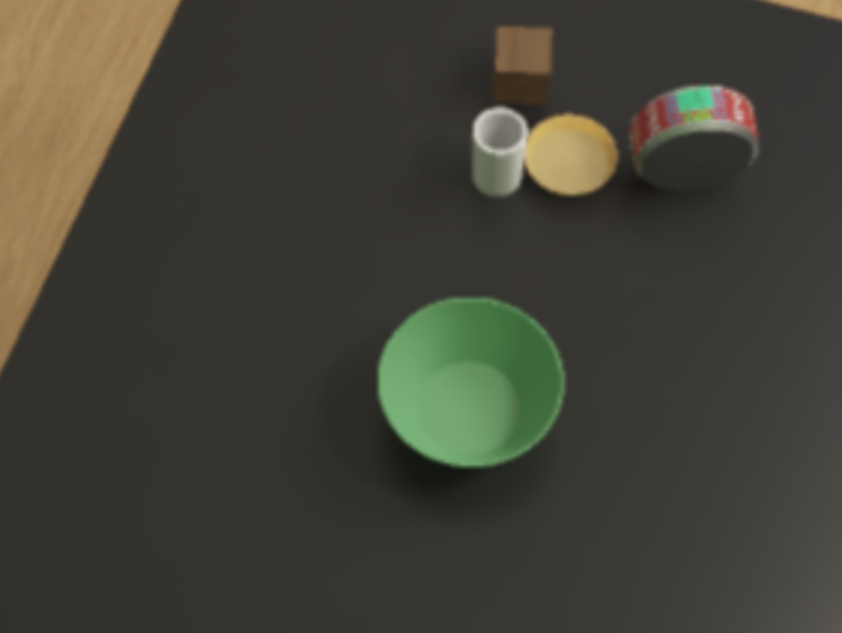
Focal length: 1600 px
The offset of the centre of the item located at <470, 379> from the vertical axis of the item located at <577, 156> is 8 inches.
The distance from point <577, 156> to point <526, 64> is 3 inches.
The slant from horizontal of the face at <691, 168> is 90 deg.
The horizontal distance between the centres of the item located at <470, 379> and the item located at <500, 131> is 7 inches.
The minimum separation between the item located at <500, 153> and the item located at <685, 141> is 3 inches.
